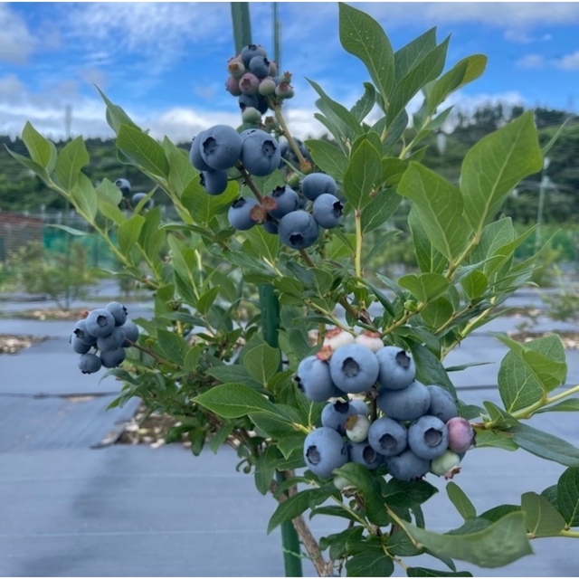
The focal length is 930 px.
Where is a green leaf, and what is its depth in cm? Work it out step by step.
Position in the image: (479, 542)
Endpoints: (415, 540), (529, 543)
Apparent size = √((529 − 415)² + (543 − 540)²) = 114 px
Actual size ≈ 3.5 cm
Distance from the camera = focal length × actual size / apparent size = 930 × 3.5 / 114 = 28.6 cm
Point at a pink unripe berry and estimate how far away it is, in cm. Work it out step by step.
Position in the image: (460, 434)
Endpoints: (457, 416), (462, 451)
Apparent size = √((462 − 457)² + (451 − 416)²) = 35 px
Actual size ≈ 1.3 cm
Distance from the camera = focal length × actual size / apparent size = 930 × 1.3 / 35 = 34.5 cm
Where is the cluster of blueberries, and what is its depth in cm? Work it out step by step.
Position in the image: (400, 403)
Endpoints: (300, 363), (460, 460)
Apparent size = √((460 − 300)² + (460 − 363)²) = 187 px
Actual size ≈ 6.8 cm
Distance from the camera = focal length × actual size / apparent size = 930 × 6.8 / 187 = 33.8 cm
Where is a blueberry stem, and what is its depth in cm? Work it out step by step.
Position in the image: (251, 184)
Endpoints: (240, 166), (262, 202)
Apparent size = √((262 − 240)² + (202 − 166)²) = 42 px
Actual size ≈ 1.7 cm
Distance from the camera = focal length × actual size / apparent size = 930 × 1.7 / 42 = 37.6 cm
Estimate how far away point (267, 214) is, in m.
0.386
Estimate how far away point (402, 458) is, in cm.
34.6
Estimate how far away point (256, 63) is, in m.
0.473
